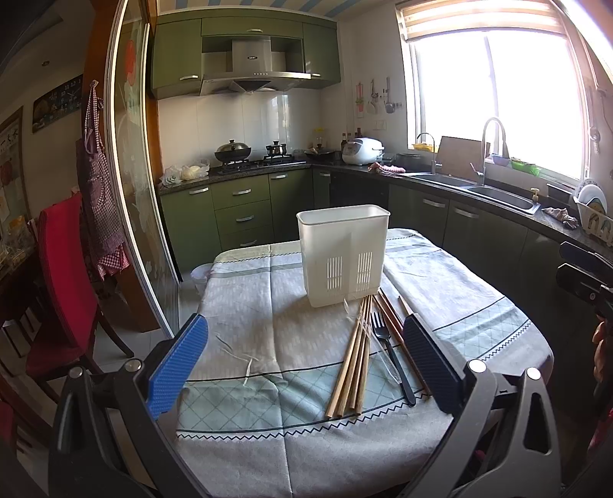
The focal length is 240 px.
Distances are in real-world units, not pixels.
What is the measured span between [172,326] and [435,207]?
1.46 m

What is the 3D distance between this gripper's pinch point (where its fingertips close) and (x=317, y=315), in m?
0.27

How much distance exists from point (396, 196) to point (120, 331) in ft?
6.60

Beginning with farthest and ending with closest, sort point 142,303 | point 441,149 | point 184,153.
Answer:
point 184,153
point 441,149
point 142,303

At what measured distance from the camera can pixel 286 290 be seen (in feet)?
1.50

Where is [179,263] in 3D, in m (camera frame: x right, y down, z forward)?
(-1.018, 0.100, 1.735)

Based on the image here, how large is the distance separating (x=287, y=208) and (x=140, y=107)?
1.45m

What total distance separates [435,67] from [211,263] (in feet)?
7.97

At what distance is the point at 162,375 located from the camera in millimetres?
68

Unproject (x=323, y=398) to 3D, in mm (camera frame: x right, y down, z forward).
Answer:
(22, 179, 247)

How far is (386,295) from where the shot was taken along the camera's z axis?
0.42 metres

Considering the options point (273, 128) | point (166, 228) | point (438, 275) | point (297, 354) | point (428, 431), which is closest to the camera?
point (428, 431)

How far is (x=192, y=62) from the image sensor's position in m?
1.26

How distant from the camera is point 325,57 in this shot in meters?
1.71

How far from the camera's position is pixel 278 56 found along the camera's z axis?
184.3 cm

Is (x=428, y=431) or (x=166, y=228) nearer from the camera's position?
(x=428, y=431)

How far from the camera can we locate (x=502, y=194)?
0.92m

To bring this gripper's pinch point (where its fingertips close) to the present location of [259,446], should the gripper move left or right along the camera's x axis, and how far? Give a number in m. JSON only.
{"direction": "left", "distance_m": 0.049}

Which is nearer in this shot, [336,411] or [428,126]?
[336,411]

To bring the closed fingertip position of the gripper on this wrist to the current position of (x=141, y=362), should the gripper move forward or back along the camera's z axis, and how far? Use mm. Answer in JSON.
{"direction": "back", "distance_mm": 64}

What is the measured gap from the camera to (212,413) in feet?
0.73

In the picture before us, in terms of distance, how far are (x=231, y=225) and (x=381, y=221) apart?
1640 millimetres

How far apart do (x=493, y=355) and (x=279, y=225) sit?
188.8 cm

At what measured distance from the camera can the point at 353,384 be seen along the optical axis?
25.9 cm

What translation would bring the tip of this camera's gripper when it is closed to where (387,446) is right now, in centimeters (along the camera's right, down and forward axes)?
(8.9, 17.5, 4.5)

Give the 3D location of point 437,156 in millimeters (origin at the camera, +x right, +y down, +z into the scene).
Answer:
(919, -653, 1356)

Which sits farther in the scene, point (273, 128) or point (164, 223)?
point (273, 128)
